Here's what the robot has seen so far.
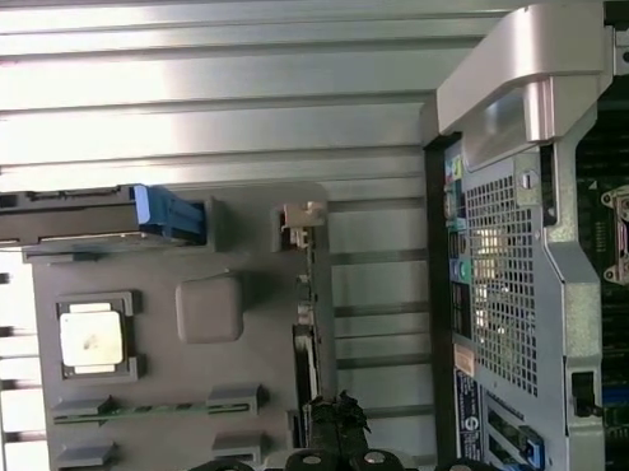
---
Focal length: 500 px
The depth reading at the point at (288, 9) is 0.382 m.
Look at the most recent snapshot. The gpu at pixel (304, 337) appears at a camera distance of 0.297 m.
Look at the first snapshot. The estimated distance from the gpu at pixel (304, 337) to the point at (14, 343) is 0.230 m.
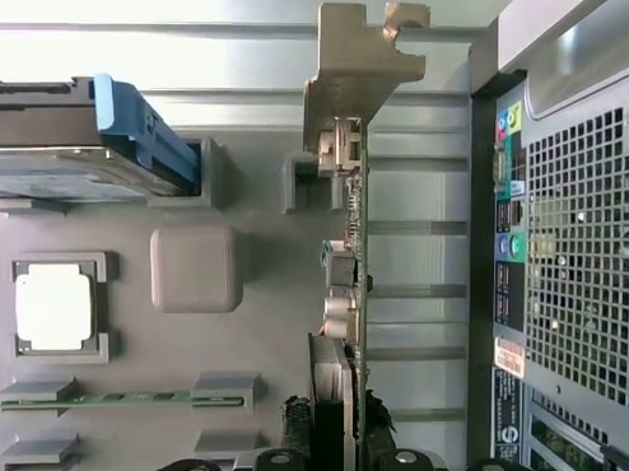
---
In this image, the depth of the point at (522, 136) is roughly 0.266 m.
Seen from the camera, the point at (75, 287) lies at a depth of 0.284 m.
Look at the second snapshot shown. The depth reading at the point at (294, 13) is 0.314 m.
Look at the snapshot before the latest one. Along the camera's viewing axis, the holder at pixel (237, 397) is 0.343 m out.
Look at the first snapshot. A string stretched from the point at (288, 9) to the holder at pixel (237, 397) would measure 0.286 m.
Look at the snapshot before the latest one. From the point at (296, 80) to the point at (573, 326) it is 0.260 m.
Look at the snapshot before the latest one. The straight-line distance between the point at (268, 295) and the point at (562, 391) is 0.213 m.
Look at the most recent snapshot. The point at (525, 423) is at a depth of 0.296 m.
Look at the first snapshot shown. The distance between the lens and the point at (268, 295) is 0.370 m.
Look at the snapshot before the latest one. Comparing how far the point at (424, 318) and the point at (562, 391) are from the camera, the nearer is the point at (562, 391).
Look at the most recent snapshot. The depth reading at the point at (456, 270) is 0.315 m.
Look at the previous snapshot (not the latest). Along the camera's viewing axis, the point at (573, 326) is 0.211 m out.
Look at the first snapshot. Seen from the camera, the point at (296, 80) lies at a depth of 0.381 m.
